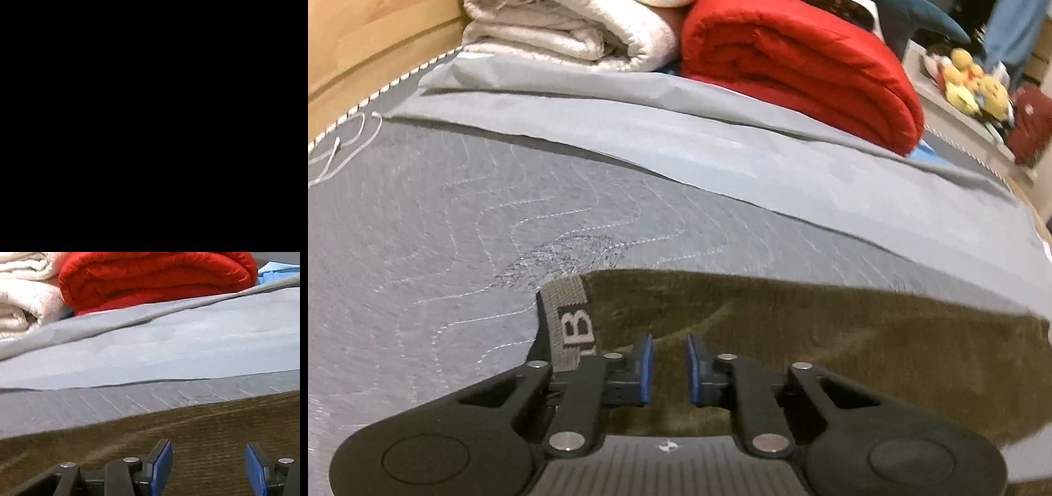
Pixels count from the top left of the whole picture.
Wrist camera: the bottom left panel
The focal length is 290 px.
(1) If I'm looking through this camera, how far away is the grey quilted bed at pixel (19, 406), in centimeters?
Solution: Approximately 61.7 cm.
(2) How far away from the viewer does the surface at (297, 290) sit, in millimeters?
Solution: Approximately 660 mm.
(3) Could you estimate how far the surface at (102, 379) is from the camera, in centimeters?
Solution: Approximately 60.0 cm.
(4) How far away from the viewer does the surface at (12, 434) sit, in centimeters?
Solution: Approximately 54.4 cm.
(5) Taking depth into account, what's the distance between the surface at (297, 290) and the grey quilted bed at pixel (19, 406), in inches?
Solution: Approximately 29.4 in.
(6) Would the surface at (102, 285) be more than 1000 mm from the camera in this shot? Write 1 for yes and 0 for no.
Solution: 0
